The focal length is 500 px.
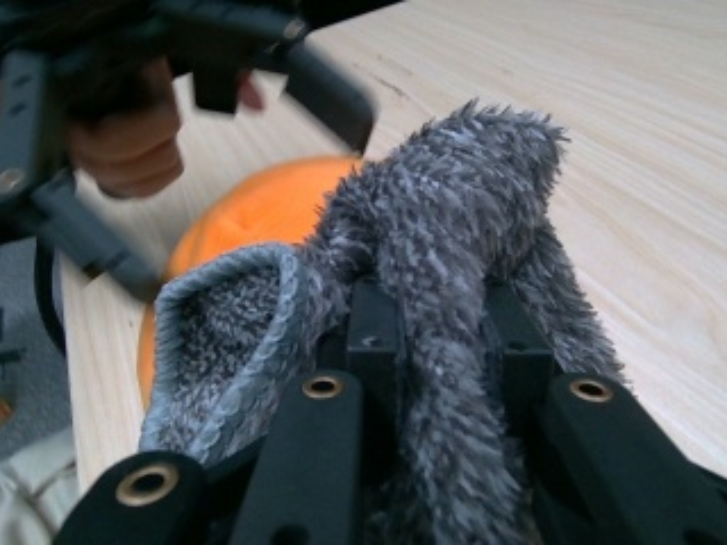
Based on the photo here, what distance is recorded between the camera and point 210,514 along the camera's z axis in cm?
6.2

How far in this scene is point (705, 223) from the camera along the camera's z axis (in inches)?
9.20

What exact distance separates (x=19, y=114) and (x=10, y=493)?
10.01 inches

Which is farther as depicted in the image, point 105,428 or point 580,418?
point 105,428

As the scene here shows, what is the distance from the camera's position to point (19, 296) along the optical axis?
143.2 centimetres

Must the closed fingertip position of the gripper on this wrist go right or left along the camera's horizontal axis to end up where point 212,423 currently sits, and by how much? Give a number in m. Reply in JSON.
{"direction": "left", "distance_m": 0.038}

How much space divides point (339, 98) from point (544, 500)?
5.73 inches

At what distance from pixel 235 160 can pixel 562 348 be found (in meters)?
0.303

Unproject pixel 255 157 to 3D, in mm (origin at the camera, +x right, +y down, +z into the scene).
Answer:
(-76, -81, 350)

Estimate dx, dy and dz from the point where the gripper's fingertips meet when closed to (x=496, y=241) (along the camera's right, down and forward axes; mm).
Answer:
(12, -12, -24)

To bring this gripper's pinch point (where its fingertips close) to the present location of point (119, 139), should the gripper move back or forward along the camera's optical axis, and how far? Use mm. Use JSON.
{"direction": "forward", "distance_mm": 82}

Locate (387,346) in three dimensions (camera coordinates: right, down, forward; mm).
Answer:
(4, 11, 72)

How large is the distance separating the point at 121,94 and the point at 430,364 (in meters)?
0.177

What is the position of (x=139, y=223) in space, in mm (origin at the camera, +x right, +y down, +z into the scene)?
(-140, -31, 314)

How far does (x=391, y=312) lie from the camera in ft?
0.263

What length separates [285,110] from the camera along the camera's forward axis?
397 mm

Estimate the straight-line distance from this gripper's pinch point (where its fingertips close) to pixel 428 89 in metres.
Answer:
0.312

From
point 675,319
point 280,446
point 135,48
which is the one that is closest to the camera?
point 280,446

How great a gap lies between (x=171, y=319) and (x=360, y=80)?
1.174 feet

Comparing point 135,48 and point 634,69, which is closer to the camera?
point 135,48

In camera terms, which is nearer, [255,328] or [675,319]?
[255,328]

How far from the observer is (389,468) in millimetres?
73

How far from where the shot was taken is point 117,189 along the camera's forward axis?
213 millimetres

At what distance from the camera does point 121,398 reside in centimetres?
21.7

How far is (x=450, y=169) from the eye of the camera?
3.49 inches

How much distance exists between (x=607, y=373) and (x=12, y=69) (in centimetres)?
17.7

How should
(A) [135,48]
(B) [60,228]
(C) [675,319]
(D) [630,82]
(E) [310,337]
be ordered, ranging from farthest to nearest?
(D) [630,82] > (C) [675,319] > (A) [135,48] > (B) [60,228] > (E) [310,337]
